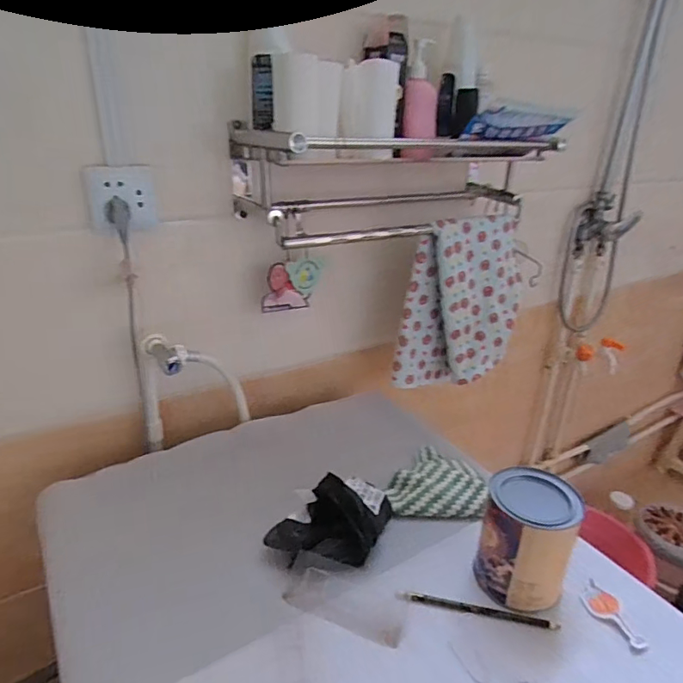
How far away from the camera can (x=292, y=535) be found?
2.002 ft

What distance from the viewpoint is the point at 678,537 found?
4.893 feet

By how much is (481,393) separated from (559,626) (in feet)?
2.646

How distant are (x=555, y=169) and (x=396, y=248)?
55.6cm

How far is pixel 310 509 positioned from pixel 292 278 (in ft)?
1.248

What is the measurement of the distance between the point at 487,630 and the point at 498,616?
27mm

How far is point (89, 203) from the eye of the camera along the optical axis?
68.6 cm

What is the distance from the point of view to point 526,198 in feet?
4.212

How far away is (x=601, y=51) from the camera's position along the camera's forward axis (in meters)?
1.140

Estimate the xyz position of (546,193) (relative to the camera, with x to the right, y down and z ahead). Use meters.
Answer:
(0.513, -0.371, 1.260)

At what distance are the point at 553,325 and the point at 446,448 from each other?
686 mm

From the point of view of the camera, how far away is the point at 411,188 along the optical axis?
106.2 cm

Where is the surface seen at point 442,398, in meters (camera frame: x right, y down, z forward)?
(0.260, 0.147, 1.297)

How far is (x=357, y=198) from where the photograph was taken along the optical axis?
107.0cm

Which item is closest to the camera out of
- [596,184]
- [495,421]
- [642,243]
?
[596,184]

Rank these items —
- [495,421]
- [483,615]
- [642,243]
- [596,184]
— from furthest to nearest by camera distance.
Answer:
[642,243]
[495,421]
[596,184]
[483,615]

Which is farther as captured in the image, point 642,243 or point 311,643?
point 642,243

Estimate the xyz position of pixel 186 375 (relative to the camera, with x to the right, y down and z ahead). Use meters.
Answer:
(-0.255, 0.056, 0.829)

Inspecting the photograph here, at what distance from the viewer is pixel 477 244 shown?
91.2 cm

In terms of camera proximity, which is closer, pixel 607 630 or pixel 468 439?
pixel 607 630

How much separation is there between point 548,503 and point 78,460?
77.1 centimetres

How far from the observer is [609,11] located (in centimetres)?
110.5

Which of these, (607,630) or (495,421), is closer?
(607,630)
